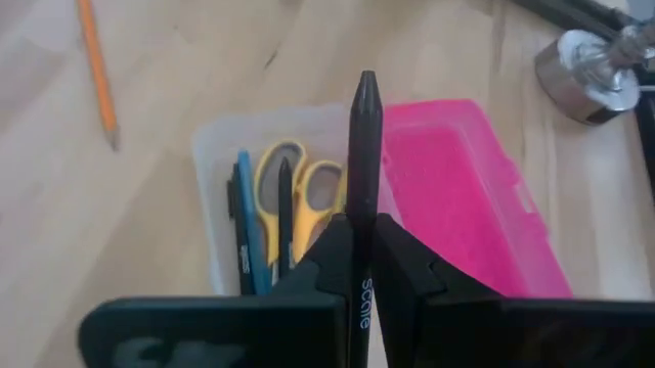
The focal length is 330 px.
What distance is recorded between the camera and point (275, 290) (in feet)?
0.206

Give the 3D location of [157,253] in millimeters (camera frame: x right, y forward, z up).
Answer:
(-113, 220, -46)

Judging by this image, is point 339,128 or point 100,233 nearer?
point 100,233

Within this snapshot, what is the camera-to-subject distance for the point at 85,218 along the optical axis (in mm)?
215

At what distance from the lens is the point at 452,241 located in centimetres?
29.1

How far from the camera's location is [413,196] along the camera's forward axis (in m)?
0.297

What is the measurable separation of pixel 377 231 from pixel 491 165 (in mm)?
267

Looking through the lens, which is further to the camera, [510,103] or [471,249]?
[510,103]

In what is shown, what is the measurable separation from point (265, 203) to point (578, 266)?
31.5 cm

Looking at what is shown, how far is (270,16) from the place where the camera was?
1.086 feet

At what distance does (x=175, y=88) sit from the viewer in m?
0.270

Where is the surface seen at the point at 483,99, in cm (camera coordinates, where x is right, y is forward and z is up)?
(18.0, 38.1, 9.7)

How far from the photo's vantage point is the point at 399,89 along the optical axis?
1.136 ft

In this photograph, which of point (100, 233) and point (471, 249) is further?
point (471, 249)

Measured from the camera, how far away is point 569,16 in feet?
1.589

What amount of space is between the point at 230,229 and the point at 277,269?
0.044 meters

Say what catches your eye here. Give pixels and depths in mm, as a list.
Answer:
- black pen [365,143]: 96 mm

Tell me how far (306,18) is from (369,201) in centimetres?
30.5
